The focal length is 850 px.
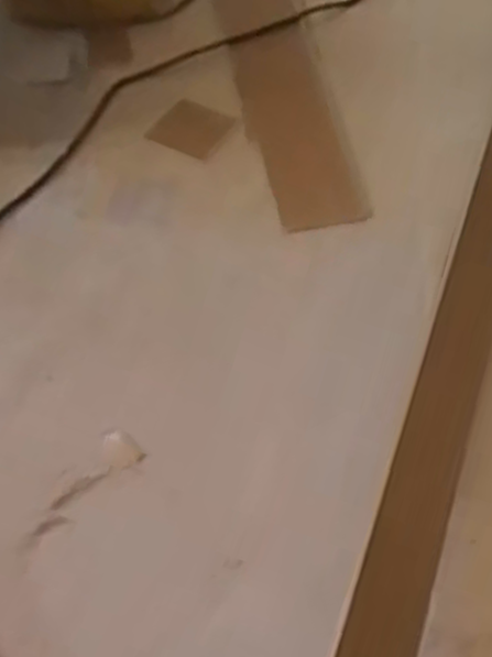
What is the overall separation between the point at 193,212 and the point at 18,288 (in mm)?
202

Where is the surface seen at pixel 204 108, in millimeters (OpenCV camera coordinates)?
(-47, -268, 1093)

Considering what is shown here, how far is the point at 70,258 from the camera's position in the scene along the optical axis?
95.6 cm

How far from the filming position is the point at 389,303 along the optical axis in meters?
0.893

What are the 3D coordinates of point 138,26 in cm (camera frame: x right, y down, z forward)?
(-13.7, -39.6, 120.2)

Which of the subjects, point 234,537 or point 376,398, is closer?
point 234,537

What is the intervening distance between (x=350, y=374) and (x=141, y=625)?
314mm

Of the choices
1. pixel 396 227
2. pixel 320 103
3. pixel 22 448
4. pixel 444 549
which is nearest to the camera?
pixel 444 549

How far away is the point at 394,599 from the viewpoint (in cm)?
65.5

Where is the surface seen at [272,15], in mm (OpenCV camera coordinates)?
(41, -423, 1209)

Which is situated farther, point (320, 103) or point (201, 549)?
point (320, 103)

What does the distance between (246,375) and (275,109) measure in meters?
0.387

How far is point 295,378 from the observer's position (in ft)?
2.824

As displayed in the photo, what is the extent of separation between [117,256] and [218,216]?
4.72 inches

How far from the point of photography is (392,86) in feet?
3.555

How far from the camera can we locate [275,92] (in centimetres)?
110.2

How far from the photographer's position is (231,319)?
90.0 centimetres

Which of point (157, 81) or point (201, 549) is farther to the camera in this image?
point (157, 81)

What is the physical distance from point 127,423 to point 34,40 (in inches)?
23.22

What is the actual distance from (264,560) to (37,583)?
0.191 metres

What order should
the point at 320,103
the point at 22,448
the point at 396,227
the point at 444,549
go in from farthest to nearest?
the point at 320,103 > the point at 396,227 > the point at 22,448 > the point at 444,549

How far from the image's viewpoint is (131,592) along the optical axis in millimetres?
724

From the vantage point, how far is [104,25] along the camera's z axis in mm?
1197
